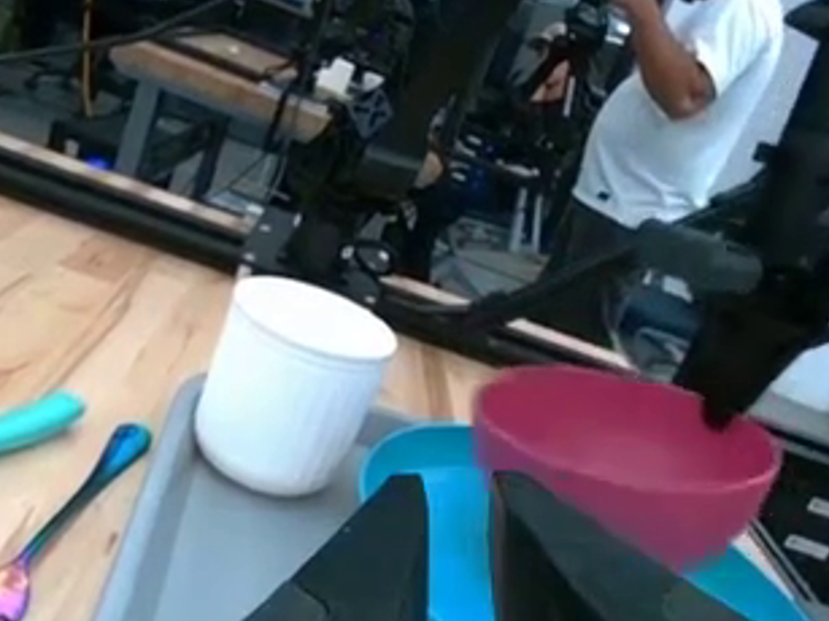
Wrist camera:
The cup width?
0.082m
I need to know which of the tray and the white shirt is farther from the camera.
The white shirt
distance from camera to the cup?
0.413m
